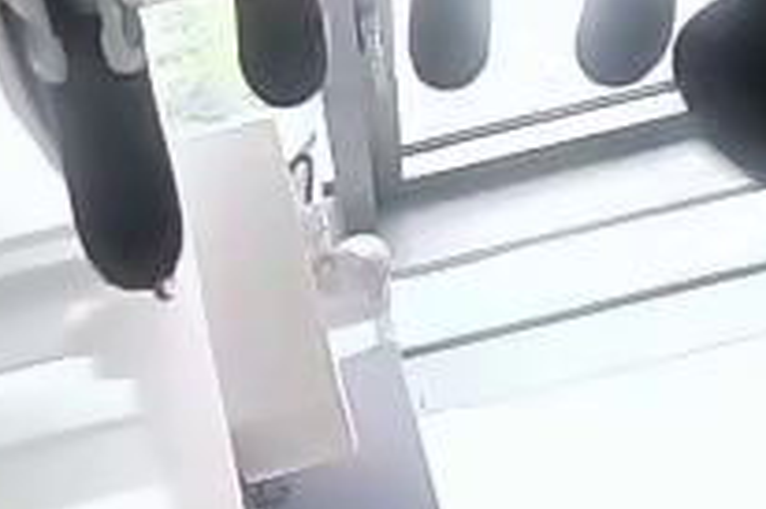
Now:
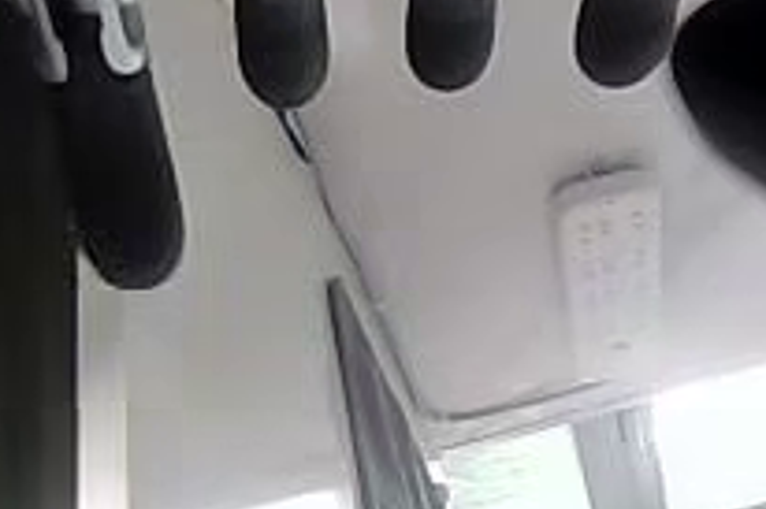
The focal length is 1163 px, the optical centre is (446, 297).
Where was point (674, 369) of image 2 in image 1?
out of view
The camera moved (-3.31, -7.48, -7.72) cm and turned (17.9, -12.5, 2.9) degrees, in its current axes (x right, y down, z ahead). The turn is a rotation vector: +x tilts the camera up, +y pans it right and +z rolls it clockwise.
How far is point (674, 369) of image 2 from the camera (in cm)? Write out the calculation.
Match in image 1: out of view, so can't triangulate
Depth by eye ≈ 105.0 cm
